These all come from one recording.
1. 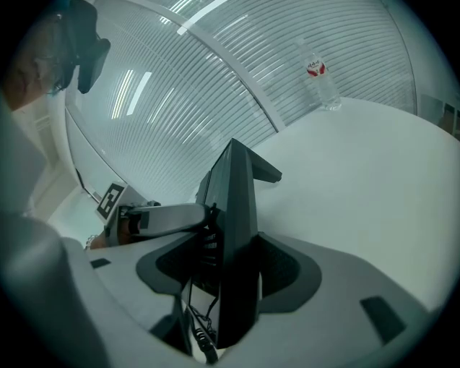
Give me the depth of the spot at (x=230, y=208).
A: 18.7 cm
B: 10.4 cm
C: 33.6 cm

B: 10.4 cm

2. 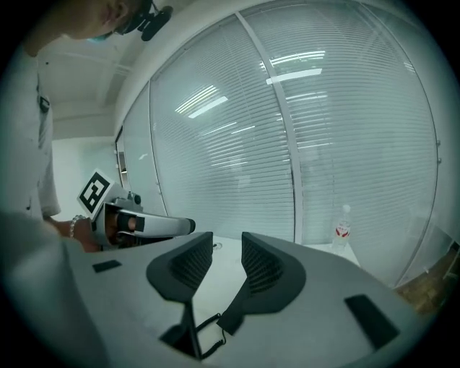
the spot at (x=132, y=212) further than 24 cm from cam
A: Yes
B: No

B: No

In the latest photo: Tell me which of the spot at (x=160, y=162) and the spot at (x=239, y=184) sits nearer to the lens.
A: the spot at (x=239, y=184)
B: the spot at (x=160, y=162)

A: the spot at (x=239, y=184)

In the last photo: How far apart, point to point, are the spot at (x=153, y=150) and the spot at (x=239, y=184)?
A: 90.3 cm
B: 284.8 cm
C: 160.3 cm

A: 90.3 cm

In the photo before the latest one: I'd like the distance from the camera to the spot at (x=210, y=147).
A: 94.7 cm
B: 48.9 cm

B: 48.9 cm

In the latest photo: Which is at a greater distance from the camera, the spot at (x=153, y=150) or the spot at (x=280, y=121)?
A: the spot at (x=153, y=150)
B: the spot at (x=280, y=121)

A: the spot at (x=153, y=150)

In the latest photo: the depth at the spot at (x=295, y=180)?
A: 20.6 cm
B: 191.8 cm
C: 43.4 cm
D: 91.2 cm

C: 43.4 cm

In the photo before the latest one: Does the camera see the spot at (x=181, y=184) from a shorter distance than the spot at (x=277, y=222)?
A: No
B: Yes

A: No

